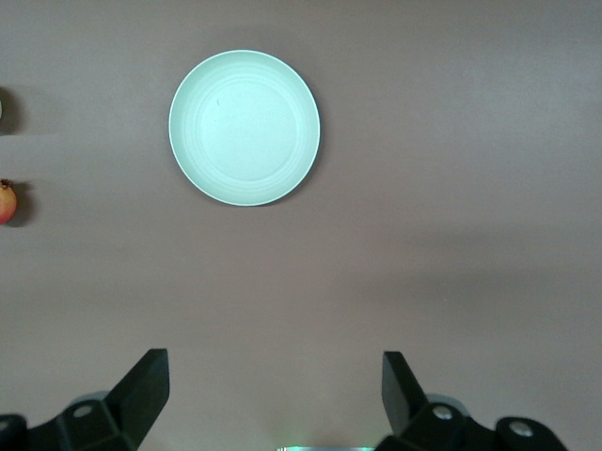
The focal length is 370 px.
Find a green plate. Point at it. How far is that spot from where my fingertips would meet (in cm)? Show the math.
Where the fingertips would meet: at (279, 359), depth: about 16.4 cm
Green plate: at (245, 127), depth: about 56.1 cm
Ahead = object depth - fingertip depth = 56.1 - 16.4 = 39.7 cm
Right of the fingertips: about -7.9 cm
Down from the fingertips: about -21.4 cm
Straight-line distance = sqrt(ahead^2 + right^2 + down^2) = sqrt(39.7^2 + (-7.9)^2 + (-21.4)^2) = 45.8 cm
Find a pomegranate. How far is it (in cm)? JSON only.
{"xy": [6, 202], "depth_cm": 55.8}
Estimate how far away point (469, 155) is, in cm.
56.8
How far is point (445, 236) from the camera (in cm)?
59.4
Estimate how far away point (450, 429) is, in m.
0.097
